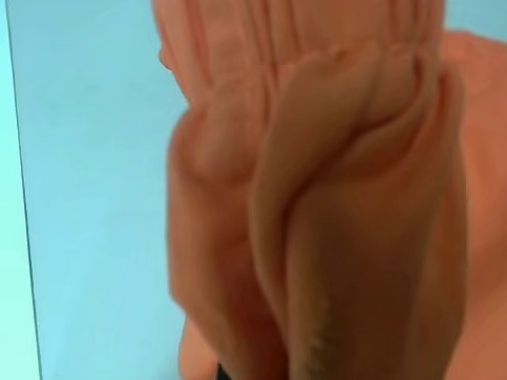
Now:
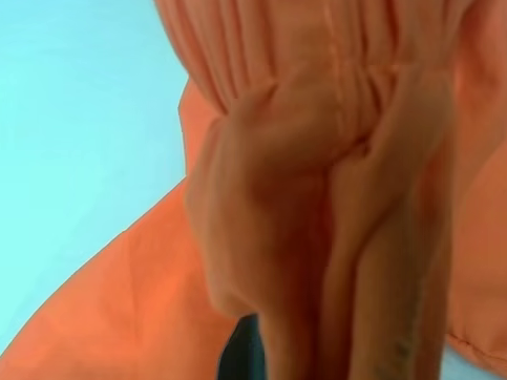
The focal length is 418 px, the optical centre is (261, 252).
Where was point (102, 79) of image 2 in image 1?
[135, 237]
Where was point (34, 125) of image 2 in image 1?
[91, 282]
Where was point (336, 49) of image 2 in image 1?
moved
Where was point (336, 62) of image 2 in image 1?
moved
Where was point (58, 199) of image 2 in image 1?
[124, 335]
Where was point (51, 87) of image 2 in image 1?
[98, 250]
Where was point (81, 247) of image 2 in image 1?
[150, 367]
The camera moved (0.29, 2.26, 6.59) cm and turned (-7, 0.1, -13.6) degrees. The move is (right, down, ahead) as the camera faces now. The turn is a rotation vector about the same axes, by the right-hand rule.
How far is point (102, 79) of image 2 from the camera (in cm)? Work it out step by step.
Same point in image 1: (135, 237)
Lens distortion: small
Corrected for the turn = (135, 237) rotated by (7, -0.1, 13.6) degrees = (145, 156)
Shift in y = 156 - 79 = 77 px
Pixels from centre = 156 - 252 = -96 px
Depth = (focal length * move down - pixels from centre * move ahead) / shift = (418 * 2.26 - (-96) * 6.59) / 77 = (944.68 - (-632.64)) / 77 = 1577.32 / 77 = 20.5 cm
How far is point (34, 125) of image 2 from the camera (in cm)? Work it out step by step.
Same point in image 1: (91, 282)
Lens distortion: small
Corrected for the turn = (91, 282) rotated by (7, -0.1, 13.6) degrees = (93, 190)
Shift in y = 190 - 125 = 65 px
Pixels from centre = 190 - 252 = -62 px
Depth = (focal length * move down - pixels from centre * move ahead) / shift = (418 * 2.26 - (-62) * 6.59) / 65 = (944.68 - (-408.58)) / 65 = 1353.26 / 65 = 20.8 cm
